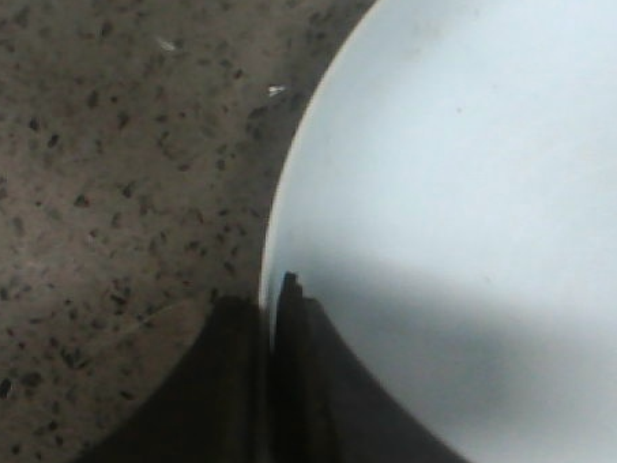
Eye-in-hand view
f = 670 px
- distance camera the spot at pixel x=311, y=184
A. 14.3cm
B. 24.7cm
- A
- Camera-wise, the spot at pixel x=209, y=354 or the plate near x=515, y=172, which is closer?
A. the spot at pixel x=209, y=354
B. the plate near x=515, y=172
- A
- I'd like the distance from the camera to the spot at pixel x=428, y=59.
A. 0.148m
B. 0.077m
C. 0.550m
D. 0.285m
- A
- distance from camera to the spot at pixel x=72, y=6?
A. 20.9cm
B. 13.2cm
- B
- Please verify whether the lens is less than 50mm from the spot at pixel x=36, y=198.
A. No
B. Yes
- A
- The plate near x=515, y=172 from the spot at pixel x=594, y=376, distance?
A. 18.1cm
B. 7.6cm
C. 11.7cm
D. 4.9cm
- D
